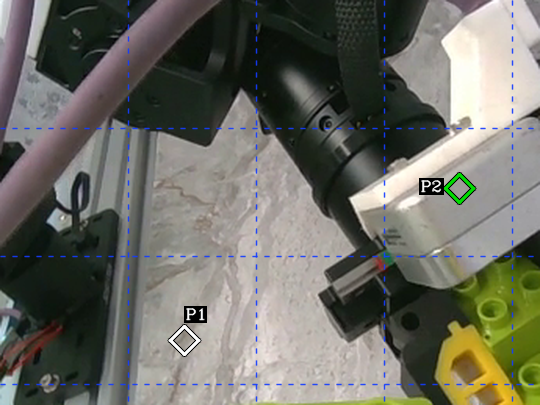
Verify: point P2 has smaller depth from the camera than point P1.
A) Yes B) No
A) Yes
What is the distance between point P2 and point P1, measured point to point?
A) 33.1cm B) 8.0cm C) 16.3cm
A) 33.1cm
